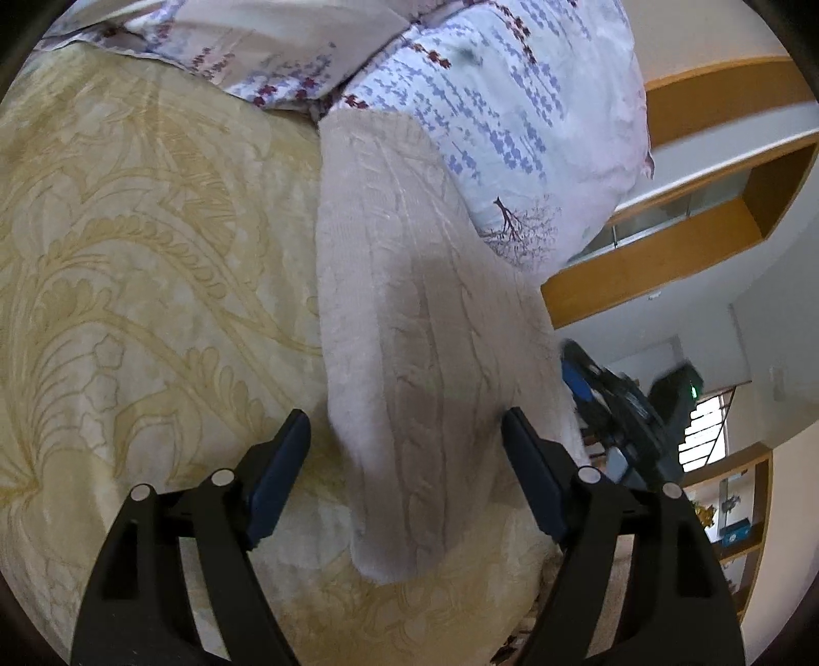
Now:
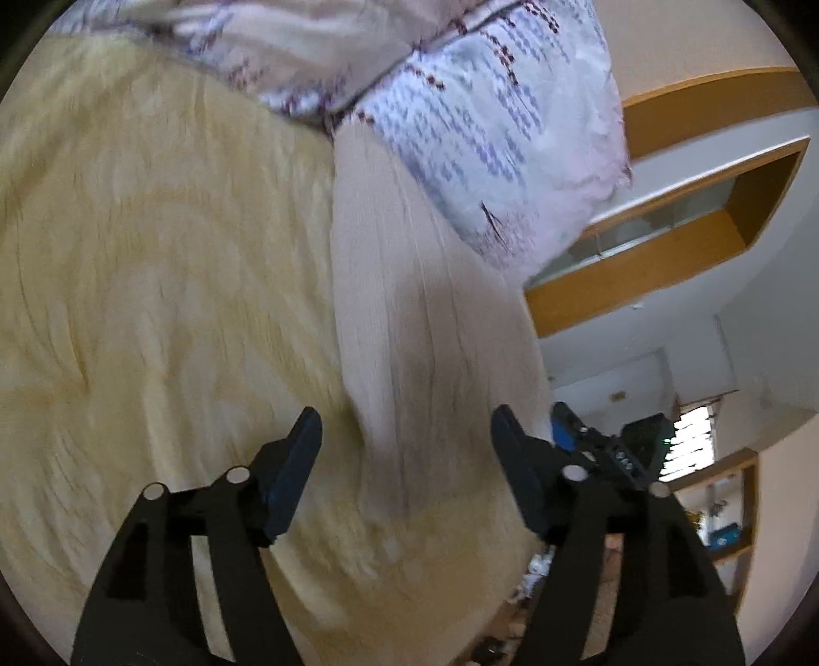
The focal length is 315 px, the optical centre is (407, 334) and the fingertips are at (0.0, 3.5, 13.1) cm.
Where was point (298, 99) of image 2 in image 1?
[274, 87]
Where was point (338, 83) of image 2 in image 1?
[321, 66]
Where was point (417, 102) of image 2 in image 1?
[418, 83]
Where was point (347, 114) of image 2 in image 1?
[335, 101]
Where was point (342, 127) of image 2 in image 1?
[329, 116]
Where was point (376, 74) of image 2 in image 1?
[368, 53]
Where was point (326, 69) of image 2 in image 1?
[304, 50]
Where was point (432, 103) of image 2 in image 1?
[436, 83]
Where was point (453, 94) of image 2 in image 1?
[461, 72]
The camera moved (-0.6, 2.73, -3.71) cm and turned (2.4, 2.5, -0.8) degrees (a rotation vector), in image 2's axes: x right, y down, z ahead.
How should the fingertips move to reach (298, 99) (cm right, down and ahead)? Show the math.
Same point in image 1: (274, 87)
Lens distortion: too large to triangulate
Estimated depth ≈ 18.1 cm
Right of the camera ≈ -8.4 cm
Down from the camera ≈ -18.1 cm
Offset = (right, down, depth) - fingertips = (-8.4, -18.1, 18.1) - (0.0, 3.5, 13.1) = (-8.4, -21.6, 5.0) cm
Between the fingers? no
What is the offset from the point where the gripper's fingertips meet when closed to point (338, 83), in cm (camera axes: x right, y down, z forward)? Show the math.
Same point in image 1: (321, 66)
Lens distortion: too large to triangulate
Estimated depth ≈ 18.3 cm
Right of the camera ≈ -5.4 cm
Down from the camera ≈ -19.6 cm
Offset = (right, down, depth) - fingertips = (-5.4, -19.6, 18.3) - (0.0, 3.5, 13.1) = (-5.4, -23.1, 5.2) cm
Between the fingers? no
